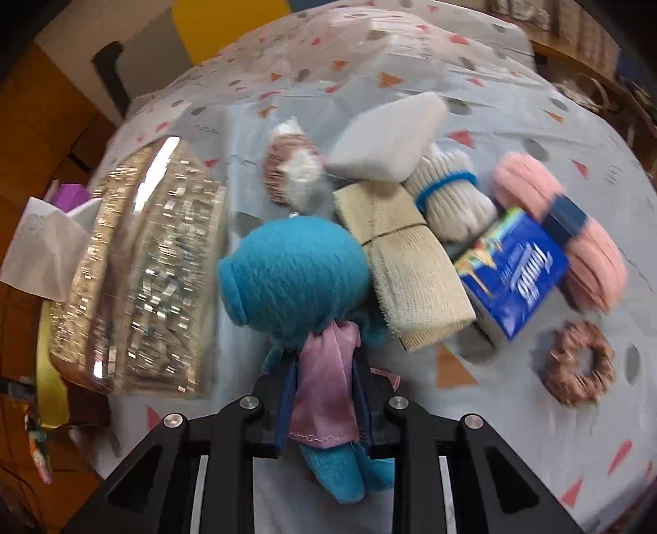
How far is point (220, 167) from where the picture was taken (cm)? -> 24.4 cm.
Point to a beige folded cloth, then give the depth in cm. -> (411, 263), 10.9 cm
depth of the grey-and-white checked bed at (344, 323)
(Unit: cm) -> Not visible.
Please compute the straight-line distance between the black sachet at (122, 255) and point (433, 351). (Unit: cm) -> Not in the image.
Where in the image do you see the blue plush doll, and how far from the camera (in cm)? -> (296, 267), 9.6 cm
